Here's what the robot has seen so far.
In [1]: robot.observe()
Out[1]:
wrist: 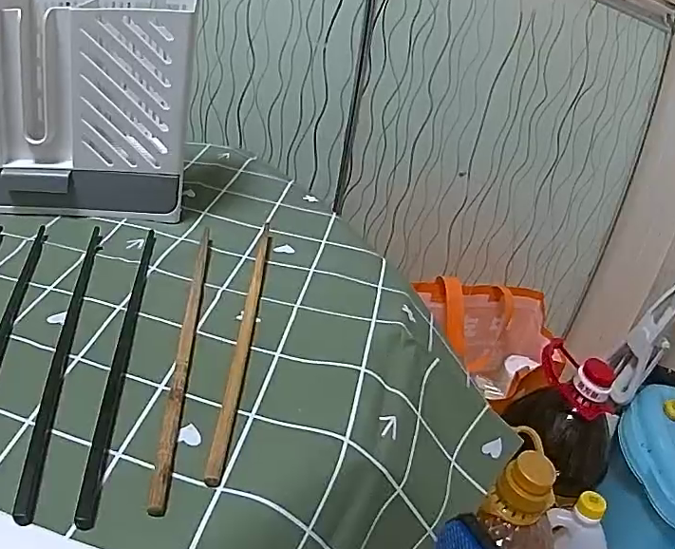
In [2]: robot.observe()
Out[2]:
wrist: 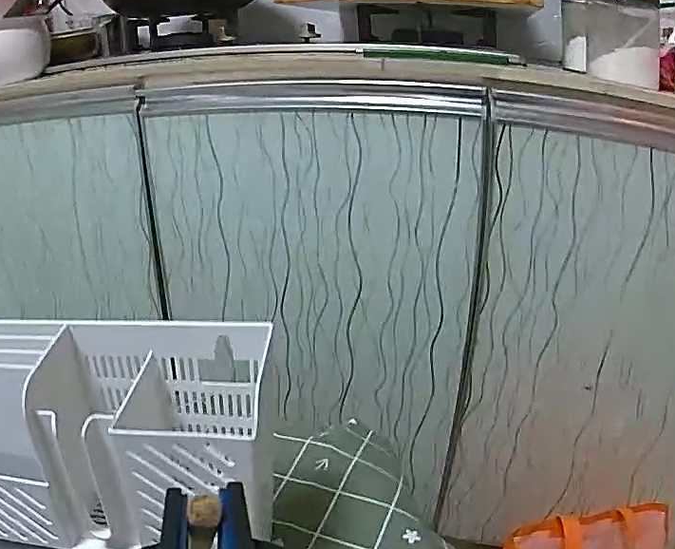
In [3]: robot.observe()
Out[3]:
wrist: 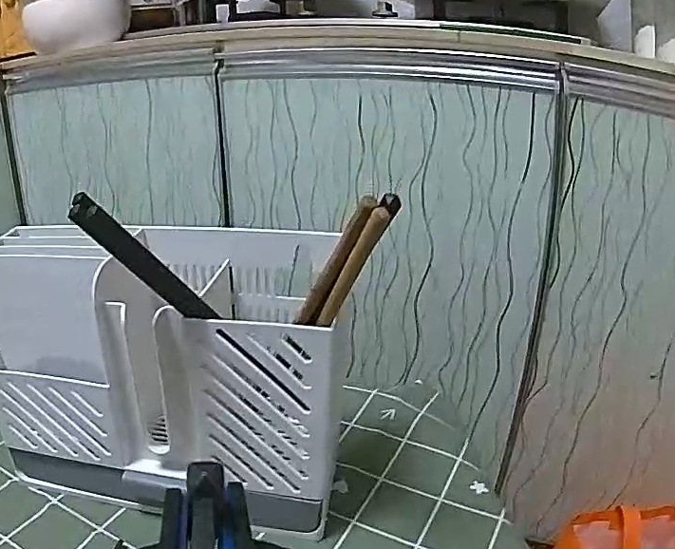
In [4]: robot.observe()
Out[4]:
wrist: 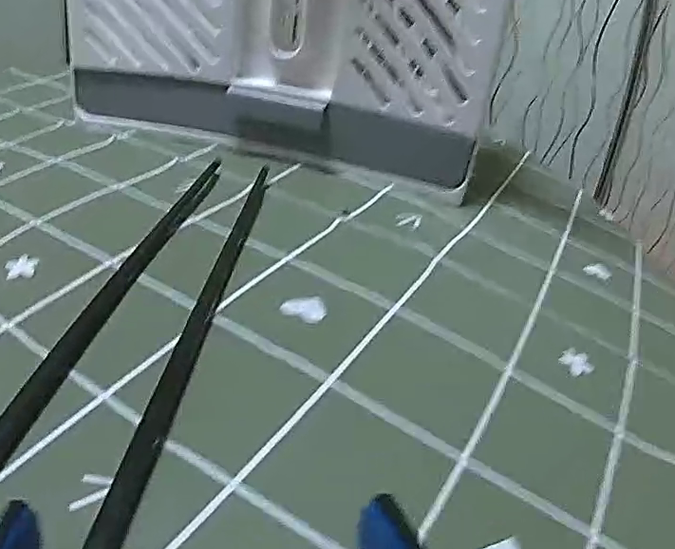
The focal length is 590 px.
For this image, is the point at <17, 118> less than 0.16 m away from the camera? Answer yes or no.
No.
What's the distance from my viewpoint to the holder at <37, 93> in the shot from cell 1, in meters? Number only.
0.363
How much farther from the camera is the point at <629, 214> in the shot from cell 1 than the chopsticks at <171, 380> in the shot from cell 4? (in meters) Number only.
0.664
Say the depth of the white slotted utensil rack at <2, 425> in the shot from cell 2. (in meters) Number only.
0.327
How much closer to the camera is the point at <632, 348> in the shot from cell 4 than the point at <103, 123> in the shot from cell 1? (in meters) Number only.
0.140
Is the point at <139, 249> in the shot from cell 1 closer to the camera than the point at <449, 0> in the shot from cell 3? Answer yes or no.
Yes.
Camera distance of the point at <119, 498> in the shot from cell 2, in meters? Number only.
0.322
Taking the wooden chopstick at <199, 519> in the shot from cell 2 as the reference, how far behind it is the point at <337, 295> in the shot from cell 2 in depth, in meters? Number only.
0.675
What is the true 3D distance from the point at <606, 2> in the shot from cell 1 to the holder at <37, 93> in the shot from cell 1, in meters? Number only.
0.748
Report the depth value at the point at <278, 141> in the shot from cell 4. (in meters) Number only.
0.322
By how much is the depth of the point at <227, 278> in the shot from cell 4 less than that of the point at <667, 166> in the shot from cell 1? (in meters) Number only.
0.518
